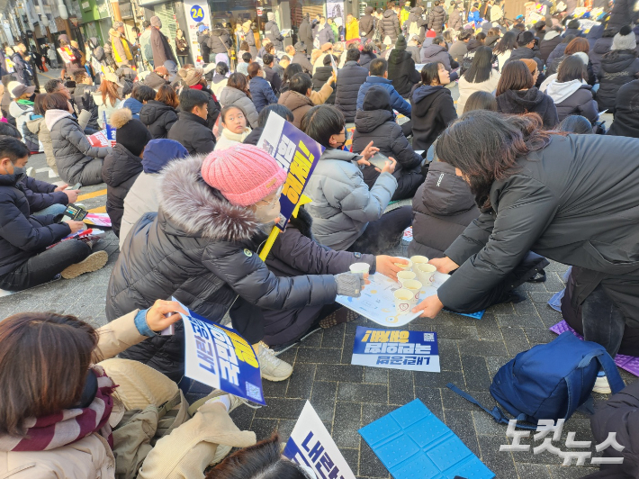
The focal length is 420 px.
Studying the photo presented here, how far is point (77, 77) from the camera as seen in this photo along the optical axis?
1036 centimetres

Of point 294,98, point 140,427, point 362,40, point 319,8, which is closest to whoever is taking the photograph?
point 140,427

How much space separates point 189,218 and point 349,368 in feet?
5.29

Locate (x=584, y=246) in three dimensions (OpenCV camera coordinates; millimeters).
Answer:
(1403, 36, 2232)

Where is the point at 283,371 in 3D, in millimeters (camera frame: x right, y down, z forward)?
(-252, 912, 2916)

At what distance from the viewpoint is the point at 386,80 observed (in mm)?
7227

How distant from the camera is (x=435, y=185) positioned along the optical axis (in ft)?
11.2

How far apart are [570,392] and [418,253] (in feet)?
6.01

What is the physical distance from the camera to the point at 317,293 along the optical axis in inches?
97.8

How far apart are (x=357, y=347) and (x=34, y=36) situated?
3014cm

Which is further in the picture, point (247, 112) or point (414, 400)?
point (247, 112)

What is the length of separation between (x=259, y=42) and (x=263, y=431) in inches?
816

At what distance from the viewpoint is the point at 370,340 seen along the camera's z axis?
317 centimetres

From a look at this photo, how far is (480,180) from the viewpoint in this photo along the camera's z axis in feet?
7.14

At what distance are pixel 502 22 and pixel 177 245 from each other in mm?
20476

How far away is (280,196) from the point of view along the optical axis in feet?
8.08

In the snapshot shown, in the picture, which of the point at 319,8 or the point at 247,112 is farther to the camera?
the point at 319,8

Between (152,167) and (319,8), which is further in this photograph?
(319,8)

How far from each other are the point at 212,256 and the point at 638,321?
2.42 m

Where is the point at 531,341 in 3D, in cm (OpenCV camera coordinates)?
(154, 74, 306)

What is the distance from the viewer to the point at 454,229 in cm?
353

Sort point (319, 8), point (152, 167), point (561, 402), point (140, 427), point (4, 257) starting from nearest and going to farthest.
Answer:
point (140, 427) < point (561, 402) < point (152, 167) < point (4, 257) < point (319, 8)

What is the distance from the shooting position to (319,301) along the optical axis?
8.25 feet
